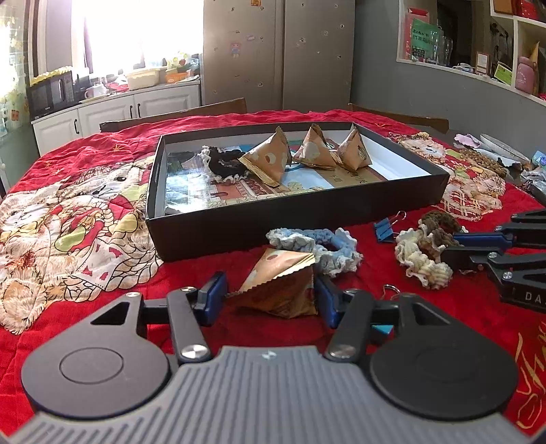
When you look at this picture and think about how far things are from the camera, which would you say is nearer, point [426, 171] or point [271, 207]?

Point [271, 207]

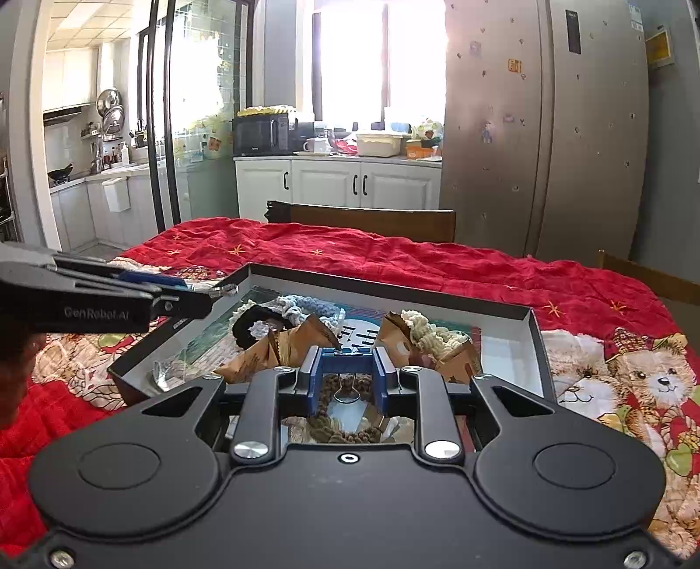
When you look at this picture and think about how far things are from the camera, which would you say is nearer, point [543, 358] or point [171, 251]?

Point [543, 358]

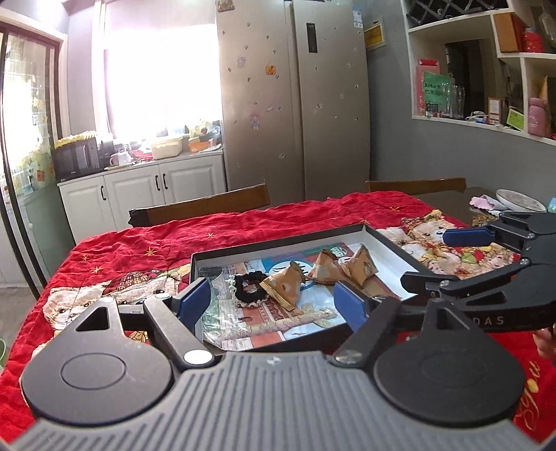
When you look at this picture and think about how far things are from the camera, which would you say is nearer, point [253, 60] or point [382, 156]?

Point [253, 60]

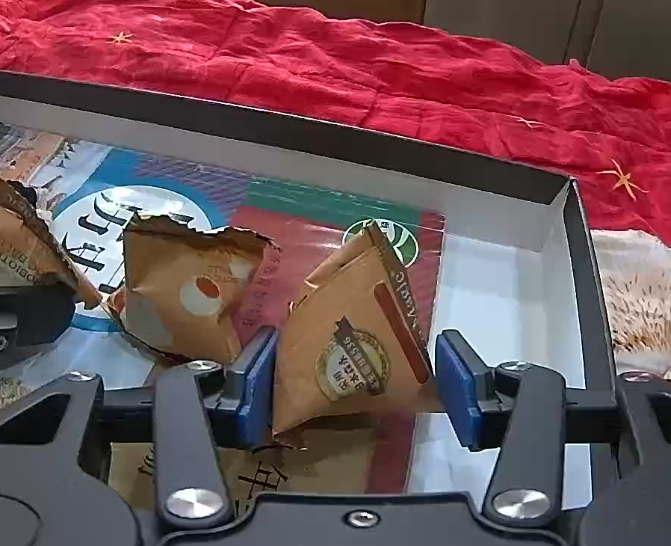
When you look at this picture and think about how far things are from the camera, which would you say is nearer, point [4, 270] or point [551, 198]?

Point [4, 270]

